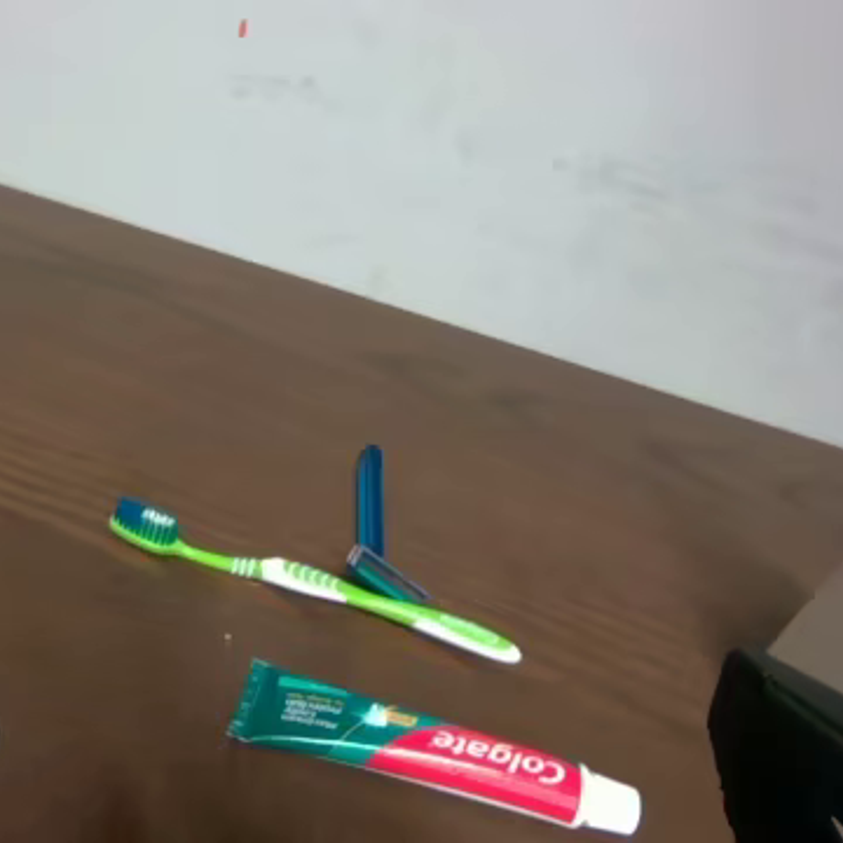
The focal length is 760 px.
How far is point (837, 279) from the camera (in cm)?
54.5
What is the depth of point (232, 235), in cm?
61.3
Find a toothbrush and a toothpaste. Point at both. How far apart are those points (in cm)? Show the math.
Toothbrush: pixel (144, 525), depth ≈ 32.8 cm
Toothpaste: pixel (298, 715), depth ≈ 26.8 cm
Offset in the image plane ≈ 9.1 cm
Depth offset = 32.8 - 26.8 = 6.0 cm
Distance = √(offset in the image plane² + depth offset²) = √(9.1² + 6.0²) = 10.9 cm
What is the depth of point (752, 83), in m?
0.49
